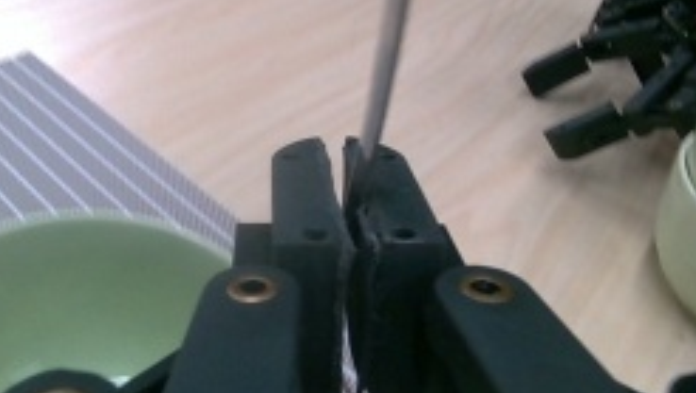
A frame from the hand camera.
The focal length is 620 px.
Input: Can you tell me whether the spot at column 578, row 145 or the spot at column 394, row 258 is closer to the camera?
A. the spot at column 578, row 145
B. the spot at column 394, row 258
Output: B. the spot at column 394, row 258
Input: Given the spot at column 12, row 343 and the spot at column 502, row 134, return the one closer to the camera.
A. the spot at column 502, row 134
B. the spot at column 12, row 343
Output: B. the spot at column 12, row 343
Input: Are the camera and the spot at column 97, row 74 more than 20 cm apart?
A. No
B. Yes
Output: B. Yes
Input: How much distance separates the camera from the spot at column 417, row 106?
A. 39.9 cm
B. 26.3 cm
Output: A. 39.9 cm
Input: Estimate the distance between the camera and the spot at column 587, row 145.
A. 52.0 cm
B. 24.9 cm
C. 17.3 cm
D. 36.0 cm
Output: D. 36.0 cm
